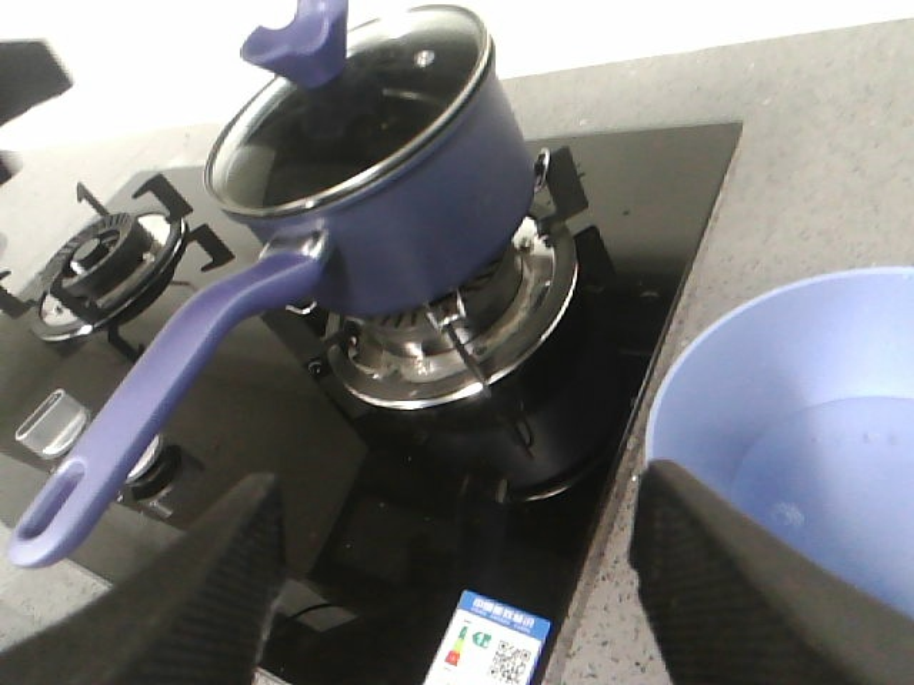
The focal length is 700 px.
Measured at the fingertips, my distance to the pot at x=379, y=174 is 21.7cm.
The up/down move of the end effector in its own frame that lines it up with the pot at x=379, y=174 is 2.6cm up.
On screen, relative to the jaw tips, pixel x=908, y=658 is lower.
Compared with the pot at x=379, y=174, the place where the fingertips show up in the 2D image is lower.
